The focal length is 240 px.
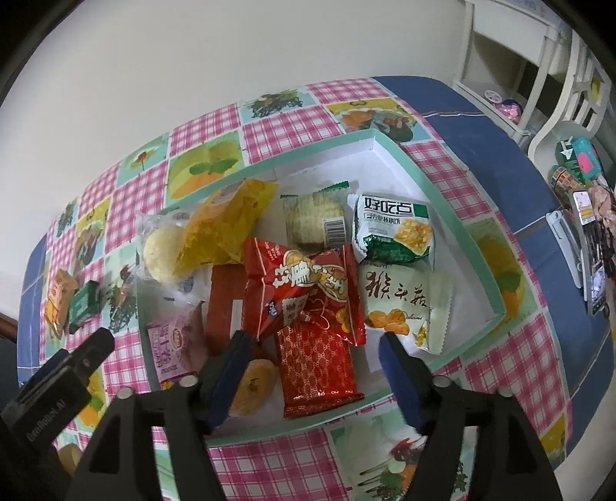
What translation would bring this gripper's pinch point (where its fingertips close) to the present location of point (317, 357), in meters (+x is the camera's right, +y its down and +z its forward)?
(0.003, 0.024, 0.030)

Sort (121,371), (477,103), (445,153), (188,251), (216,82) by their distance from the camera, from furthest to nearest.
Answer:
(477,103), (216,82), (445,153), (121,371), (188,251)

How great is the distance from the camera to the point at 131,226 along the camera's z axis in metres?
0.250

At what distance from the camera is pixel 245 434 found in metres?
0.138

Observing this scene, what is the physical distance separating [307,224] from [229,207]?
0.065m

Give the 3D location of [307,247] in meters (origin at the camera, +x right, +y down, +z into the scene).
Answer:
(-0.003, -0.018, 0.189)

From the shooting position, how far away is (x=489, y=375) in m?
0.147

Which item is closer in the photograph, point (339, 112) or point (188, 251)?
point (188, 251)

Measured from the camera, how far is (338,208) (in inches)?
7.65

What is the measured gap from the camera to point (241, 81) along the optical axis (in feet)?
0.950

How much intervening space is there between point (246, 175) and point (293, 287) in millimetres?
153

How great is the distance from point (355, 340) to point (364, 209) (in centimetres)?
10.0

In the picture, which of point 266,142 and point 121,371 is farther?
point 266,142

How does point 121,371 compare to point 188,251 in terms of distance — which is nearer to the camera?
point 188,251

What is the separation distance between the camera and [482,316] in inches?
6.45

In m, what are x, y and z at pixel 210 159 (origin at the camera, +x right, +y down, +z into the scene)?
(-0.134, -0.147, 0.268)

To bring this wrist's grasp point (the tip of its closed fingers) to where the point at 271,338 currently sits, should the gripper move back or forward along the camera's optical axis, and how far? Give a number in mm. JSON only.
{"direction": "forward", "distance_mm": 45}

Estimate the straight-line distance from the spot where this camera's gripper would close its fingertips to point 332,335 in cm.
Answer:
3.7

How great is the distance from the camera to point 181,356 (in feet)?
0.472

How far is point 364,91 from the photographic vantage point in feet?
0.999

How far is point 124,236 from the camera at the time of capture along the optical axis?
0.809ft

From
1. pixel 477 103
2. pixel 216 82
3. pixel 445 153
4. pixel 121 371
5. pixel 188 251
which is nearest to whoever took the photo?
pixel 188 251

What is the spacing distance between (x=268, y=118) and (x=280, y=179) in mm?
133

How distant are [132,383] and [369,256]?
0.268 metres

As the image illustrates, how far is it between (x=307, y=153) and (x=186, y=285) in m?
0.180

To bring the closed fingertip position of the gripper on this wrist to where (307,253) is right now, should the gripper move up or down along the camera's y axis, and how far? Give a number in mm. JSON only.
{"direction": "up", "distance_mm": 50}

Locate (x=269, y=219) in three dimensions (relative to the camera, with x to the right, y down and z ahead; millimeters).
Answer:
(-39, -47, 214)
